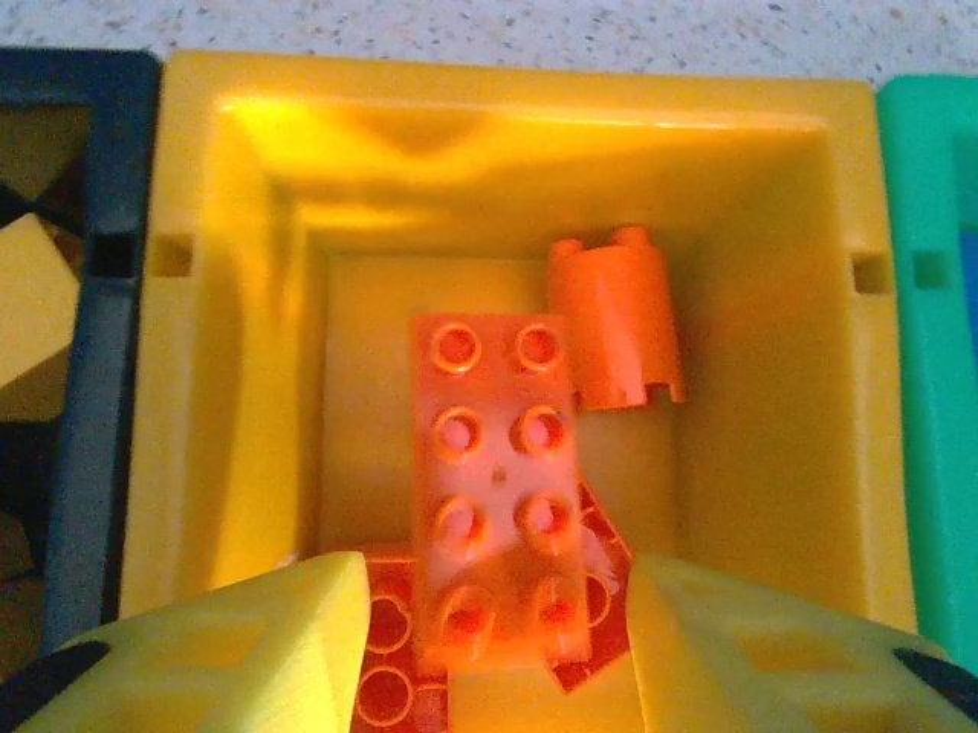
Are the gripper fingertips closer than 49 millimeters to the black plastic bin at (92,306)? Format: JSON
Answer: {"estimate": false}
Are the gripper fingertips closer than 190 millimeters to the green plastic bin at (932,306)? Format: JSON
Answer: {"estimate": true}
